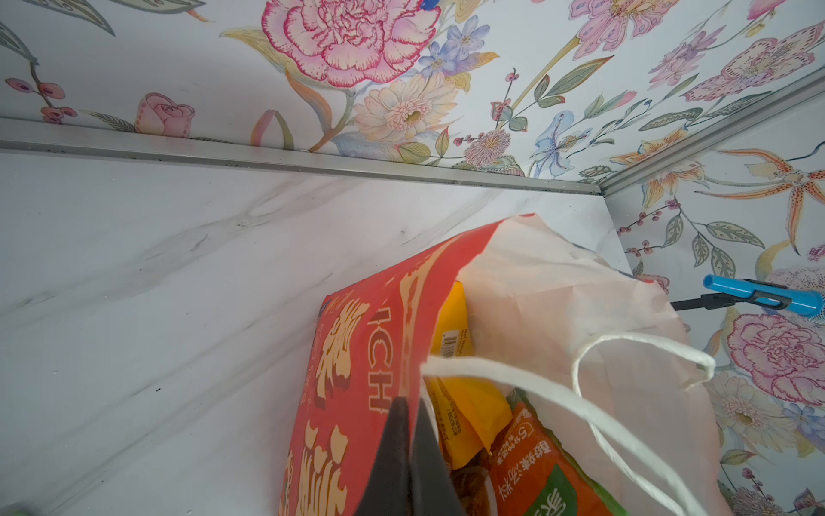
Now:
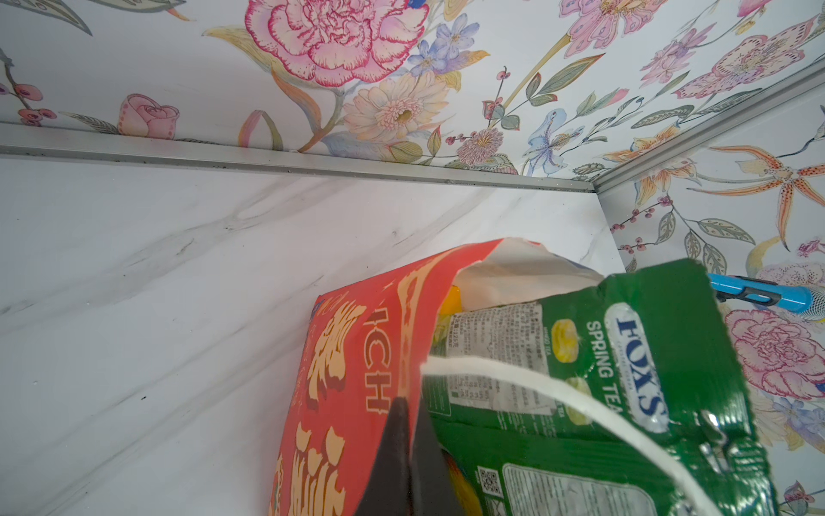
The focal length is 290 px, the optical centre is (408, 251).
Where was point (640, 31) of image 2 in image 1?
[650, 33]
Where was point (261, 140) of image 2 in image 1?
[273, 139]
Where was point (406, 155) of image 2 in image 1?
[414, 155]
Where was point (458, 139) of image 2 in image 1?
[466, 141]
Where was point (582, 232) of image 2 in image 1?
[589, 234]
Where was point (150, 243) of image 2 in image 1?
[165, 238]
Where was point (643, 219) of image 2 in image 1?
[650, 222]
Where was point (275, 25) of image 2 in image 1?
[290, 26]
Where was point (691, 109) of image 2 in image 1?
[699, 111]
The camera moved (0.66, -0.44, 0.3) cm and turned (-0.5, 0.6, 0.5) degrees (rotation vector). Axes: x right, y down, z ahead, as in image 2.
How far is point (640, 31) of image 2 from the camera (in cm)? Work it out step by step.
Same point in image 1: (650, 33)
Lens distortion: small, but non-square pixels can throw off triangulation
Estimated depth ≈ 36.3 cm
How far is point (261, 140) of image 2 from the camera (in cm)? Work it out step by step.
Same point in image 1: (273, 139)
Lens distortion: small
With the camera's turn undone = (273, 139) rotated by (0.5, -0.6, -0.5) degrees = (268, 137)
Parallax in x = 268 - 261 = 7 px, too small to triangulate
Estimated depth ≈ 36.6 cm
